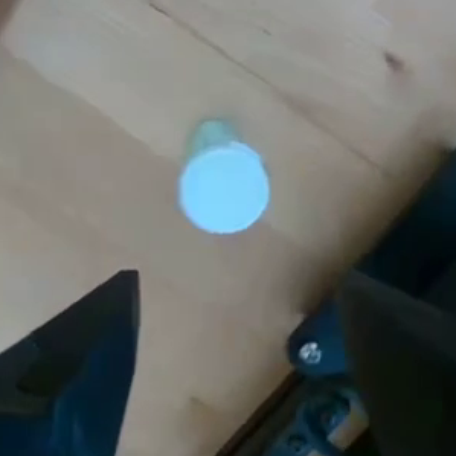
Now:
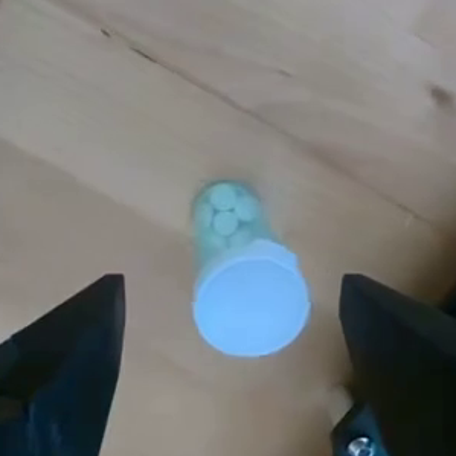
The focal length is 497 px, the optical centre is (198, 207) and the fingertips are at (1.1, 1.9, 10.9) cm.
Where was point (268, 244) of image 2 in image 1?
[242, 146]
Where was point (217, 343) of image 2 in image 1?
[198, 218]
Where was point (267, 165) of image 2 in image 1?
[251, 109]
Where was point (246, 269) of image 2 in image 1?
[224, 159]
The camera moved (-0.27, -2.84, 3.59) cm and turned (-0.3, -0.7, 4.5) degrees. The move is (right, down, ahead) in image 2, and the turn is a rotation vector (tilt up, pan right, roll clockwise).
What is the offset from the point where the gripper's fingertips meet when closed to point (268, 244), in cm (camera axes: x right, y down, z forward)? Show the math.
Match in image 1: (242, 146)
Lens distortion: small
Without the rotation = (242, 146) rotated by (0.3, 0.7, -4.5) degrees = (243, 140)
Parallax in y = 140 - 244 = -104 px
Pixels from centre = 140 - 207 = -67 px
Depth = (focal length * move down - pixels from centre * move ahead) / parallax = (497 * (-2.84) - (-67) * 3.59) / (-104) = (-1411.48 - (-240.53)) / (-104) = -1170.95 / (-104) = 11.3 cm
Right of the camera = (x - centre x) * depth / focal length = (268 - 198) * 11.3 / 497 = 1.6 cm
Down from the camera = (y - centre y) * depth / focal length = (244 - 207) * 11.3 / 497 = 0.8 cm
From the fingertips = (right, down, depth) - fingertips = (1.6, 0.8, 11.3) - (1.1, 1.9, 10.9) = (0.5, -1.1, 0.4) cm
Is that point where the fingertips would close? maybe
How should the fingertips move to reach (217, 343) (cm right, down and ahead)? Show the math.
Match in image 1: (198, 218)
Lens distortion: small
Without the rotation = (198, 218) rotated by (0.3, 0.7, -4.5) degrees = (205, 215)
Parallax in y = 215 - 343 = -128 px
Pixels from centre = 215 - 207 = 8 px
Depth = (focal length * move down - pixels from centre * move ahead) / parallax = (497 * (-2.84) - 8 * 3.59) / (-128) = (-1411.48 - 28.72) / (-128) = -1440.2 / (-128) = 11.3 cm
Right of the camera = (x - centre x) * depth / focal length = (217 - 198) * 11.3 / 497 = 0.4 cm
Down from the camera = (y - centre y) * depth / focal length = (343 - 207) * 11.3 / 497 = 3.1 cm
From the fingertips = (right, down, depth) - fingertips = (0.4, 3.1, 11.3) - (1.1, 1.9, 10.9) = (-0.7, 1.2, 0.4) cm
Is that point where the fingertips would close? maybe
